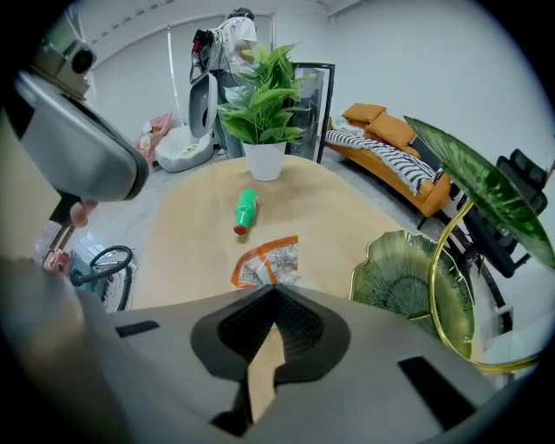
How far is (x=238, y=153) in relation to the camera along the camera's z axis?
102.7 centimetres

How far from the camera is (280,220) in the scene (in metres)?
0.236

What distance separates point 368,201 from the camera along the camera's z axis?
276 millimetres

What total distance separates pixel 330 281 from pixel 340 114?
246.1 cm

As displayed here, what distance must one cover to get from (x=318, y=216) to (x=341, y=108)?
7.931 ft

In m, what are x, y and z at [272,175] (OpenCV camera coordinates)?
(-0.008, -0.118, 0.326)

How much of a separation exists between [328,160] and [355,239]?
1778 millimetres

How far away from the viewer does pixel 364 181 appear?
4.109ft

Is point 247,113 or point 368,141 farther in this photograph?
point 368,141

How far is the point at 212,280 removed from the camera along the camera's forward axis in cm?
16.0

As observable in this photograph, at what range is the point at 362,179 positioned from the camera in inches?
50.79

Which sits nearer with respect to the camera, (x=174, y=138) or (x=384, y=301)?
(x=384, y=301)

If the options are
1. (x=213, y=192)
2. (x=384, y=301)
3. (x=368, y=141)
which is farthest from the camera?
(x=368, y=141)

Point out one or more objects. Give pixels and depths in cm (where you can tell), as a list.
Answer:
- crumpled orange-and-white snack packet (264, 261): 12.4 cm
- round wooden table (186, 235): 21.5 cm
- green leaf-shaped glass dish (395, 270)

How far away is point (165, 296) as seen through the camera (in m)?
0.138

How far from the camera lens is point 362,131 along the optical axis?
4.337ft

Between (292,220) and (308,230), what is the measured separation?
0.034 metres

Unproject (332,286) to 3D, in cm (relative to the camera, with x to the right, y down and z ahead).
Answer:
(7.4, 8.5, 15.3)
